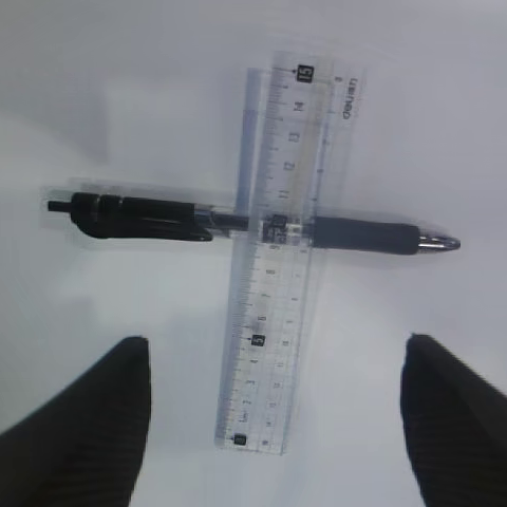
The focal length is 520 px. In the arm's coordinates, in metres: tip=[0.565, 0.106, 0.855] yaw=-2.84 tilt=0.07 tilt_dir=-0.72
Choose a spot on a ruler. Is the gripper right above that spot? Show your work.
Ruler: at (282, 265)
Going straight down, the gripper lands at: (281, 261)
Gap right in the picture ≈ 0.000 m
Gap up in the picture ≈ -0.002 m
Picture right, in the arm's axes = (cos(yaw), sin(yaw)) = (cos(-2.84), sin(-2.84)) = (-0.955, -0.297)
Picture up, in the arm's axes = (-sin(yaw), cos(yaw)) = (0.297, -0.955)
Move = gap right × picture right + gap up × picture up = 0.000 × (-0.955, -0.297) + (-0.002) × (0.297, -0.955) = (-0.001, 0.002) m
New position = tip + move = (0.565, 0.106) + (-0.001, 0.002) = (0.564, 0.108) m
Distance to move = √((-0.001)² + 0.002²) = 0.002 m
Lined up (within 0.02 m)? 0.002 < 0.02, so yes
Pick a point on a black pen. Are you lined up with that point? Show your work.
Black pen: at (246, 224)
Going straight down, the gripper lands at: (281, 261)
Gap right in the picture ≈ -0.013 m
Gap up in the picture ≈ 0.015 m
Picture right, in the arm's axes = (cos(yaw), sin(yaw)) = (cos(-2.84), sin(-2.84)) = (-0.955, -0.297)
Picture up, in the arm's axes = (-sin(yaw), cos(yaw)) = (0.297, -0.955)
Move = gap right × picture right + gap up × picture up = -0.013 × (-0.955, -0.297) + 0.015 × (0.297, -0.955) = (0.017, -0.010) m
New position = tip + move = (0.565, 0.106) + (0.017, -0.010) = (0.582, 0.096) m
Distance to move = √(0.017² + (-0.010)²) = 0.01972 m
Lined up (within 0.02 m)? 0.01972 < 0.02, so yes
